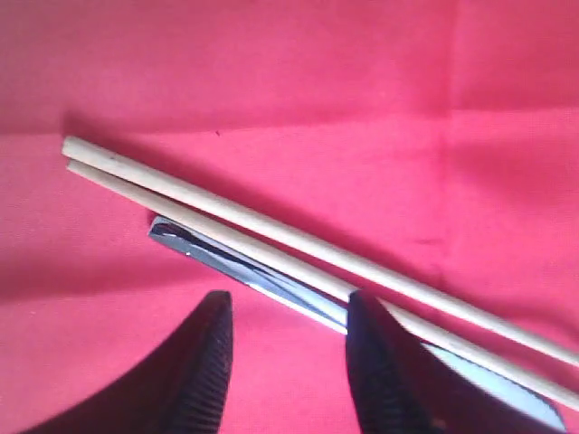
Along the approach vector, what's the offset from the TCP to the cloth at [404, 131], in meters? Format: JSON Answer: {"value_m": 0.059}
